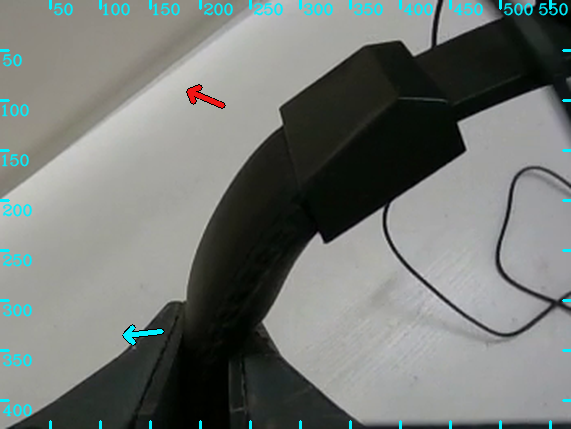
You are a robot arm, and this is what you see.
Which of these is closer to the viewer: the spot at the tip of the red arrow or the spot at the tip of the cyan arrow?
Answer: I'd say the spot at the tip of the cyan arrow.
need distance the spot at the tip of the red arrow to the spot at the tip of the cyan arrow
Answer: Approximately 29.3 cm.
